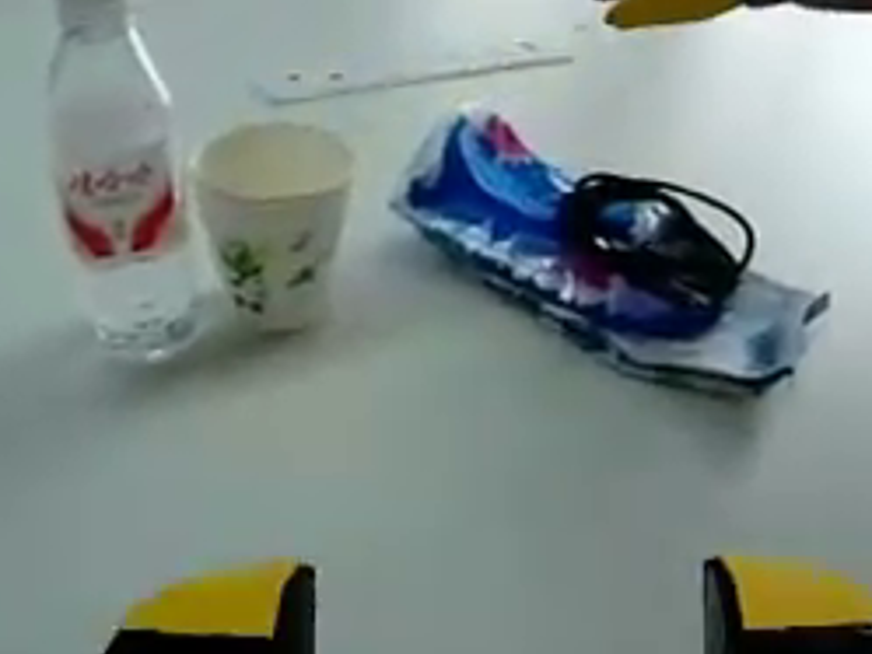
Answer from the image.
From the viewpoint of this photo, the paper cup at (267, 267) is 30.6 centimeters away.
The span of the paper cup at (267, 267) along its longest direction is 9.4 centimeters.
